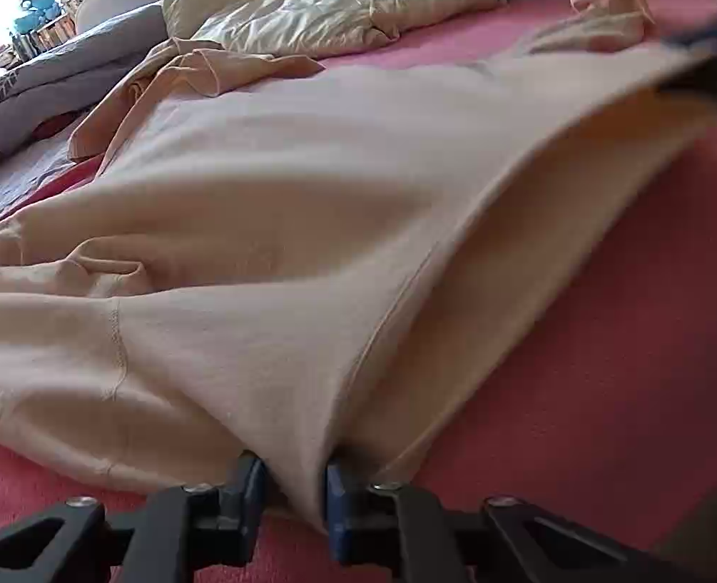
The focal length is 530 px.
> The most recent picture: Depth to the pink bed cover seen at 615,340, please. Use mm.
168 millimetres
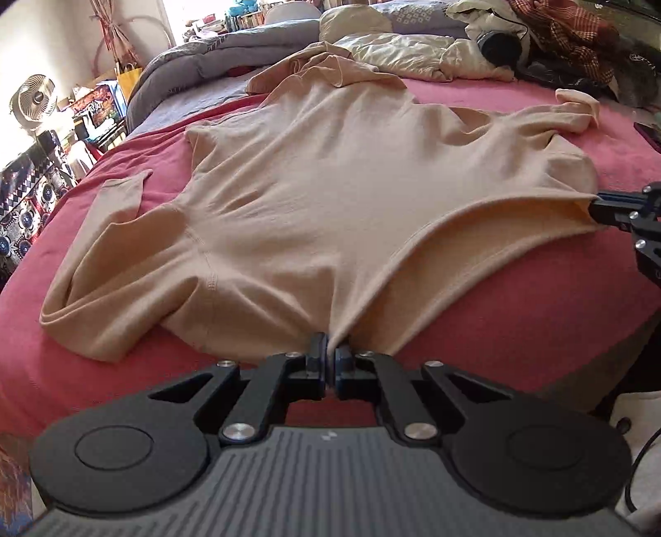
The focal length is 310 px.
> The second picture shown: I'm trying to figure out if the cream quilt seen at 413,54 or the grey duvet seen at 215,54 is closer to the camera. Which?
The cream quilt
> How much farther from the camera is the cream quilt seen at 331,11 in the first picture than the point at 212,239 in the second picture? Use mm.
463 millimetres
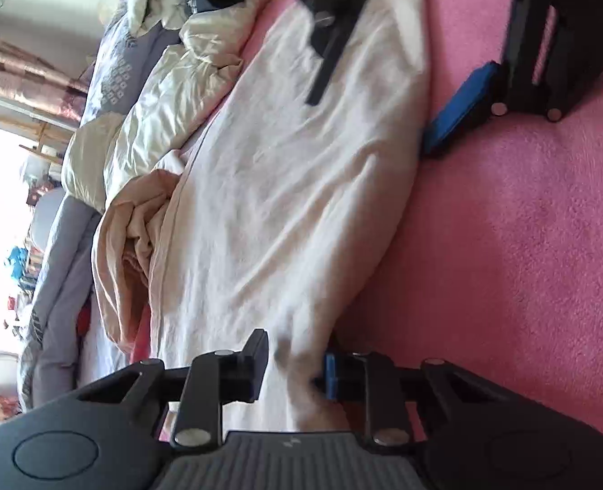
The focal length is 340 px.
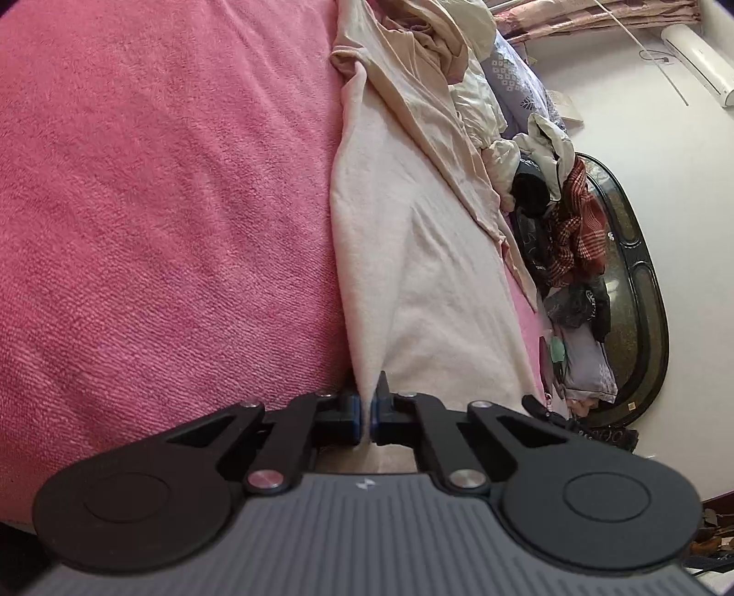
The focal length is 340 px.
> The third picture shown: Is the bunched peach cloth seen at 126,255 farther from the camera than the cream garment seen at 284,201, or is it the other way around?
The bunched peach cloth
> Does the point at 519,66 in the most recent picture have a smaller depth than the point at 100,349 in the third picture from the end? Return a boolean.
False
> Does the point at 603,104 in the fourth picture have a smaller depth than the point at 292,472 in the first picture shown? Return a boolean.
False
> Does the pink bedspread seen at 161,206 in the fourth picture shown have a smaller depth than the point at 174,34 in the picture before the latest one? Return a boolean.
True
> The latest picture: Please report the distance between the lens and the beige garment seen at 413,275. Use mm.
223 millimetres
